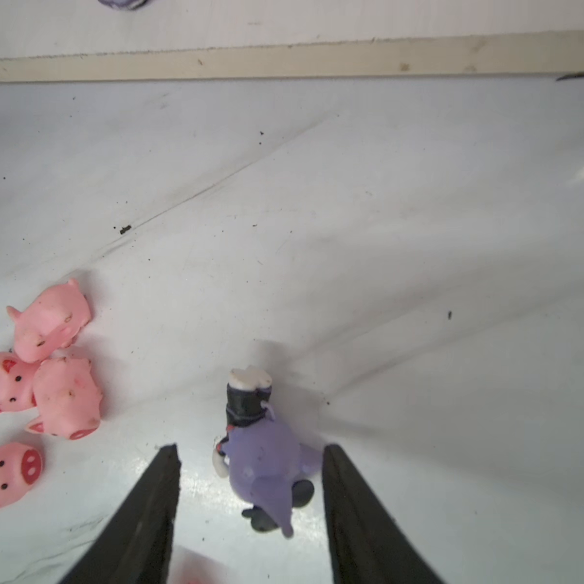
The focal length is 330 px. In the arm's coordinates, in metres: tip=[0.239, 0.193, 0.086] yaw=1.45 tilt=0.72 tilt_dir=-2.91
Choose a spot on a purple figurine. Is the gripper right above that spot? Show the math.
Purple figurine: pixel (267, 469)
Going straight down, the gripper lands at: (280, 420)
Gap right in the image ~ -0.003 m
Gap up in the image ~ -0.015 m
Image right, in the arm's axes = (cos(yaw), sin(yaw)) = (cos(1.45), sin(1.45)) = (0.121, 0.993)
Image up, in the arm's axes = (-sin(yaw), cos(yaw)) = (-0.993, 0.121)
Move = gap right * image right + gap up * image up = -0.003 * (0.121, 0.993) + (-0.015) * (-0.993, 0.121) = (0.015, -0.005) m
New position = tip + move = (0.239, 0.193) + (0.015, -0.005) = (0.254, 0.188) m
Distance to move = sqrt(0.015**2 + (-0.005)**2) = 0.016 m
Lined up (within 0.02 m)? 0.016 < 0.02, so yes
